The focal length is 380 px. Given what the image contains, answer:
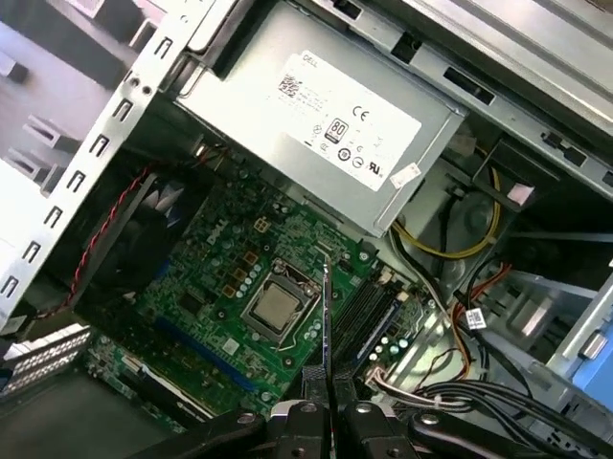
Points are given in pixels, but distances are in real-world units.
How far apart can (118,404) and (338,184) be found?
30.2 cm

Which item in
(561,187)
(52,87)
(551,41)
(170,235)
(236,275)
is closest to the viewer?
(551,41)

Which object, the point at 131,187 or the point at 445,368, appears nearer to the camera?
the point at 131,187

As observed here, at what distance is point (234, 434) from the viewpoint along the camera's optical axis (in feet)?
0.317

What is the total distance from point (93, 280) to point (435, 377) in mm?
298

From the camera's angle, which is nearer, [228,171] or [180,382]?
[180,382]

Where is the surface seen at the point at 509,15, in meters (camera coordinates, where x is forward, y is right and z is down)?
(0.177, 0.096, -0.103)

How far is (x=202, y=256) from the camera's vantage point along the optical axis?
0.350 m

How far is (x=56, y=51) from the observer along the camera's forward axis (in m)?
0.299

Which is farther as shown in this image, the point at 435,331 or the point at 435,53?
the point at 435,331

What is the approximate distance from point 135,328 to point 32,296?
0.116m

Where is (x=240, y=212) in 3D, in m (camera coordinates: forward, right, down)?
(0.347, -0.058, -0.019)

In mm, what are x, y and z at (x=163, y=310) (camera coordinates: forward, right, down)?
(353, -132, 72)

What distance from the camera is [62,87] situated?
362 millimetres

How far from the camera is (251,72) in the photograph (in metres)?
0.202

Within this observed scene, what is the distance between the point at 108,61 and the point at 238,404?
1.070 feet

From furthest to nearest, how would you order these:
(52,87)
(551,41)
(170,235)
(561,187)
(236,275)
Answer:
(52,87)
(236,275)
(170,235)
(561,187)
(551,41)

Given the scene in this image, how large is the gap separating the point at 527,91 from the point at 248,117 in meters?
0.137

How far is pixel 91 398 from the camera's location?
33.6 centimetres

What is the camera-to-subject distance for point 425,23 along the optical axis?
0.178 metres

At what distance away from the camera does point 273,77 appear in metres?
0.201

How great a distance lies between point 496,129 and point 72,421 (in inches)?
14.60

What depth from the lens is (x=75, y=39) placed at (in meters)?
0.305
